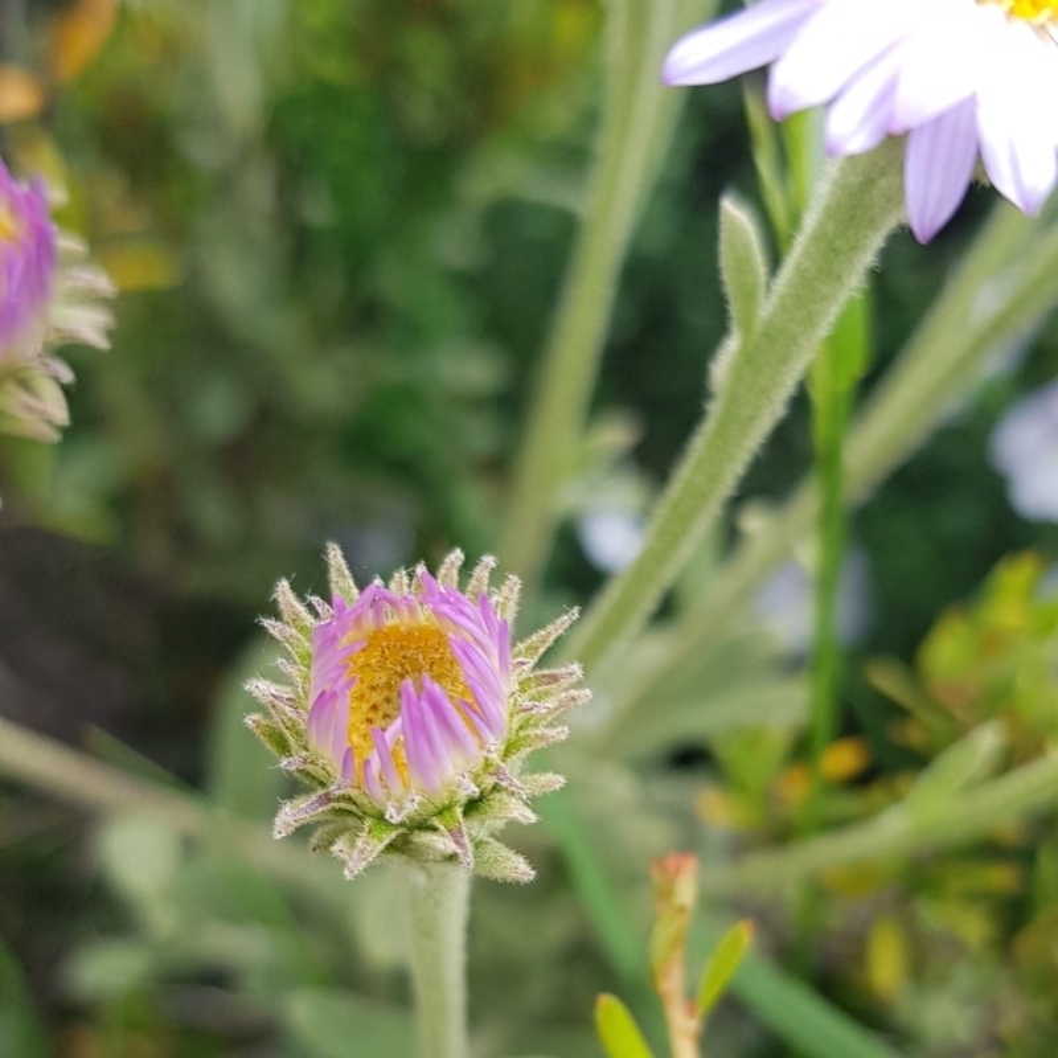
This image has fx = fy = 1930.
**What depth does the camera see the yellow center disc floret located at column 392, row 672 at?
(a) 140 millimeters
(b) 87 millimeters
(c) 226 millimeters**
b

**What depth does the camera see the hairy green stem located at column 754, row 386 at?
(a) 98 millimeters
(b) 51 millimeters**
a

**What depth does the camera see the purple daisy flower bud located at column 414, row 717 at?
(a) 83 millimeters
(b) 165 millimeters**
a

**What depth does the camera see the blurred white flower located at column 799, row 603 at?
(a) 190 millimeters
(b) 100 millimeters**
a

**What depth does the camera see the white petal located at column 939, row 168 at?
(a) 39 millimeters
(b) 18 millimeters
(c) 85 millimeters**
c

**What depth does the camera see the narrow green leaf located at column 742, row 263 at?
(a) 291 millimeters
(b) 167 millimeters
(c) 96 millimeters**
c

